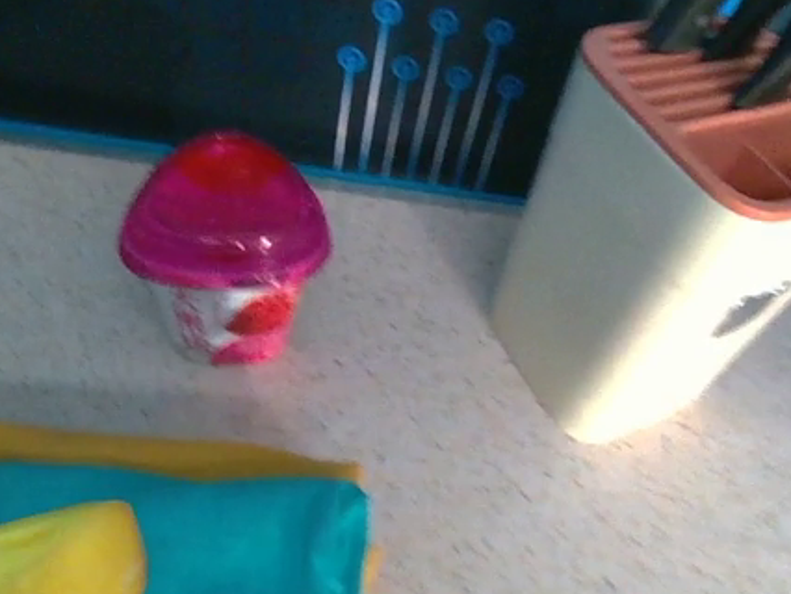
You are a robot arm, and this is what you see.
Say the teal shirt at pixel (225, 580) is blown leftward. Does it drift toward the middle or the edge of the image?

the edge

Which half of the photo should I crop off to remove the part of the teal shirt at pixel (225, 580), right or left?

left

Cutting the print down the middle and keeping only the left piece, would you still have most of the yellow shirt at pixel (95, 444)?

yes

